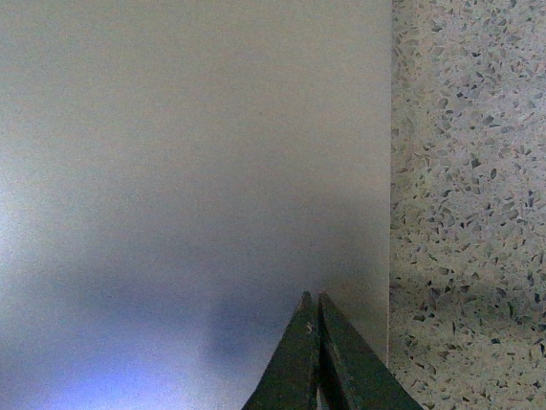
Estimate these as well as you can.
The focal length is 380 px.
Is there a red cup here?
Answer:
No, there is no red cup in view.
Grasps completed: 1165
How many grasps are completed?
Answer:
1165 grasps
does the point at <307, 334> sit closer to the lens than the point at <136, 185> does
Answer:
yes
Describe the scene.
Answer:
A smooth, plain grey surface with a straight right edge fills most of the view, with a bluish-white glow at the lower left. To its right is a pale speckled surface with grey and dark flecks. A dark, pointed gripper pokes in from the bottom.
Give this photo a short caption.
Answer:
Dark gripper over a smooth grey panel
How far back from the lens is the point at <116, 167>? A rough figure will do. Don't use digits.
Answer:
eleven centimetres
